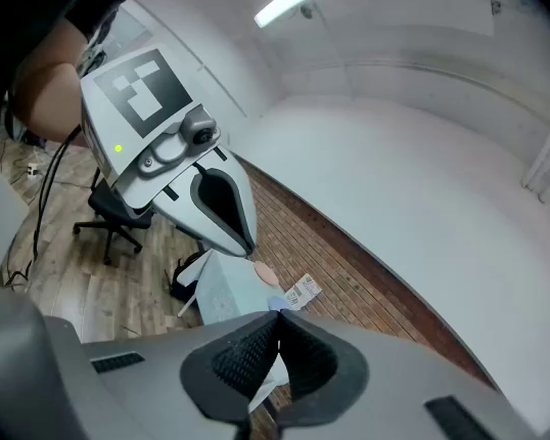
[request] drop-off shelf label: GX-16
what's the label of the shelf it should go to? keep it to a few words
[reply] GX-16
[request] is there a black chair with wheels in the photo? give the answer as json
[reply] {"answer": "yes"}
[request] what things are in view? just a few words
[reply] grippers, office chair, small table, black cables, wood floor
[request] Between pixel x=268, y=265 and pixel x=261, y=165, which is further from where the shot was taken?
[reply] pixel x=261, y=165
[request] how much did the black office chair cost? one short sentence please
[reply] i can't tell its price from a photo.
[request] Compute the depth of the pink plate seen at x=267, y=274 in camera coordinates. Measure in centimetres. A rough figure will do. Spell it out.
[reply] one hundred twenty-three centimetres
[request] Say the depth of pixel x=332, y=147. Measure in centimetres. A rough figure will do. Spell it out.
[reply] one hundred fifty-two centimetres
